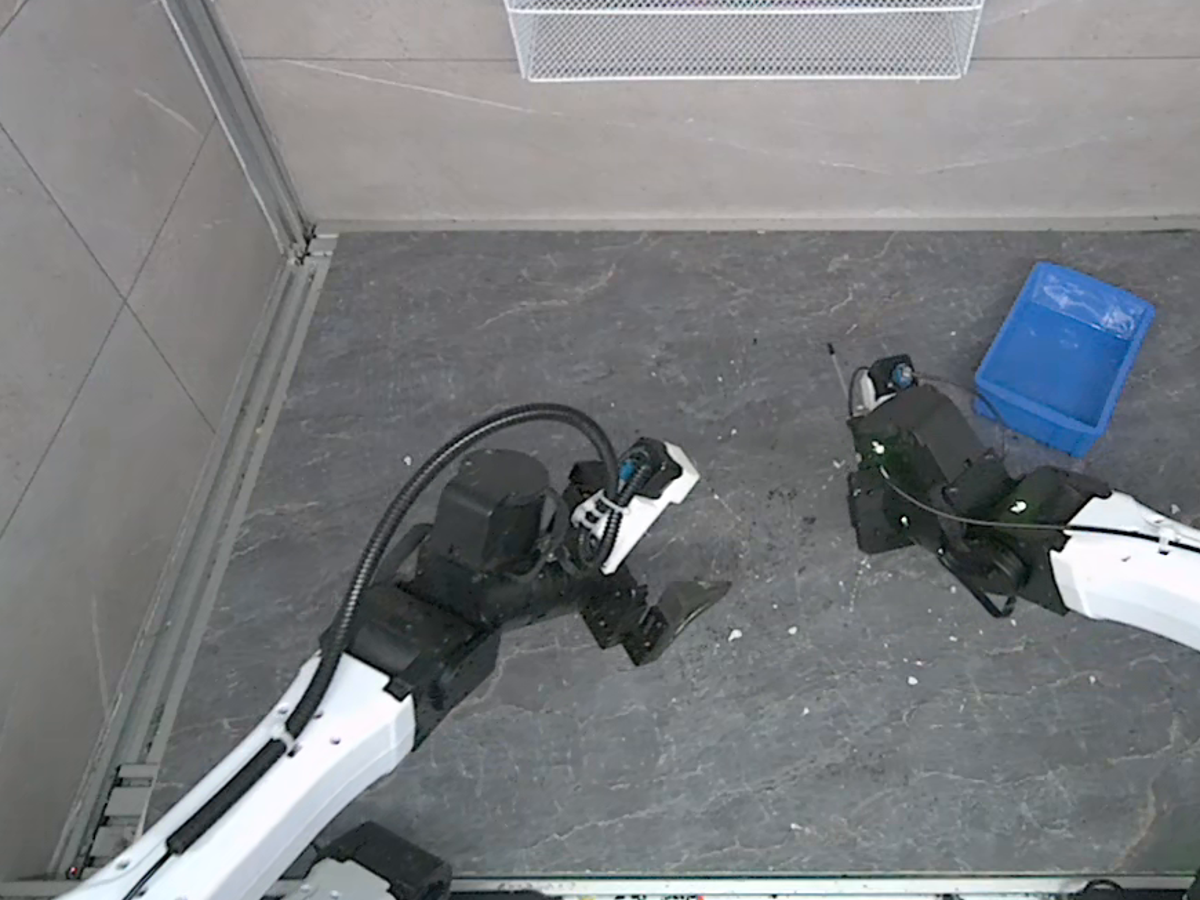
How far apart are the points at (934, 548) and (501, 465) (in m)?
0.297
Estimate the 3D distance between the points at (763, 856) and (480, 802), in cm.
23.3
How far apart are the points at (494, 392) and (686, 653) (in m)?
0.356
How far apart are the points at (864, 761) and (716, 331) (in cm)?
48.1
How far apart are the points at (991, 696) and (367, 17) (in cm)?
89.8
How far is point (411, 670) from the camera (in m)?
0.553
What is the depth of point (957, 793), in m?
0.824
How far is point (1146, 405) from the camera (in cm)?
107.8
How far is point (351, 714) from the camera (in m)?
0.526
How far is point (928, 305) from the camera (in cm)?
116.4
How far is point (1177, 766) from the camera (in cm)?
83.7
